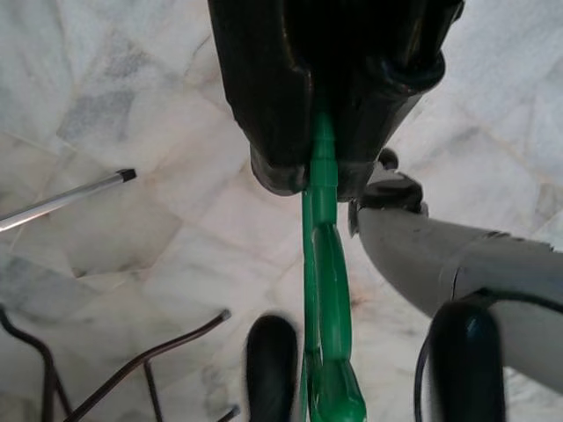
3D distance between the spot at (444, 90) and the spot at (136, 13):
0.609 meters
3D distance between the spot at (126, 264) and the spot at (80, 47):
0.491 meters
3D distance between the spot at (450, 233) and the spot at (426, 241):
0.020 meters
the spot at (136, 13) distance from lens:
0.641 meters
